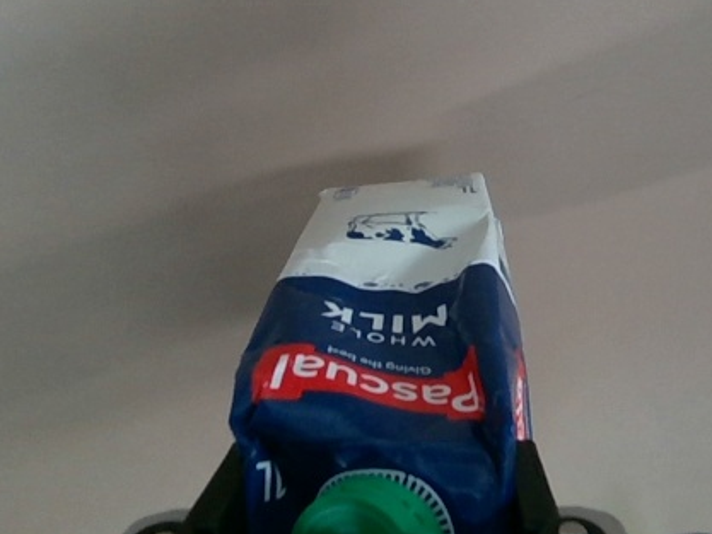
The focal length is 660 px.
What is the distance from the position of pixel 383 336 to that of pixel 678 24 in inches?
10.86

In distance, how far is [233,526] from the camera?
0.440 ft

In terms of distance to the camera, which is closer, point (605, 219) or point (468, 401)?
point (468, 401)

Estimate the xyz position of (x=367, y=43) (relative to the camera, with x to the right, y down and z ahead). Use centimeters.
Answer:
(0.6, -11.9, 34.6)

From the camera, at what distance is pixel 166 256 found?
419mm

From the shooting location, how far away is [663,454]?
496 millimetres

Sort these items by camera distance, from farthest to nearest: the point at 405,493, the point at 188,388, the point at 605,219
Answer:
1. the point at 188,388
2. the point at 605,219
3. the point at 405,493

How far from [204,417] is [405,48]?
0.960 feet

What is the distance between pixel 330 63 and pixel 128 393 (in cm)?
26.9

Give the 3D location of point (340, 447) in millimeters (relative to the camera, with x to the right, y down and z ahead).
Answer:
(-3, 36, 134)

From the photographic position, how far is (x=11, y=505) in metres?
0.53

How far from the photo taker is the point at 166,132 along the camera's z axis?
1.237 feet

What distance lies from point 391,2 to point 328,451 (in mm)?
266

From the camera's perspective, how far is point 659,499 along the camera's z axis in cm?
52.0

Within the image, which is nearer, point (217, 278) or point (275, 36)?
point (275, 36)

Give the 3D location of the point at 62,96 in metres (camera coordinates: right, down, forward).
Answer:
(-0.158, -0.093, 0.369)

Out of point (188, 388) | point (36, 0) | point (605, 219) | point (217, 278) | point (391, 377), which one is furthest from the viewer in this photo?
point (188, 388)

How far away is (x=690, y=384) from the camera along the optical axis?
0.46 meters

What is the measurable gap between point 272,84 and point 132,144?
8.8cm

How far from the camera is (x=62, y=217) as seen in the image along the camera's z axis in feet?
1.34

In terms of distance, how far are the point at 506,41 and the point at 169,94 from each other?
0.605 feet

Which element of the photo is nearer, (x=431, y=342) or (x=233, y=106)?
(x=431, y=342)

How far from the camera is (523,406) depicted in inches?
6.43
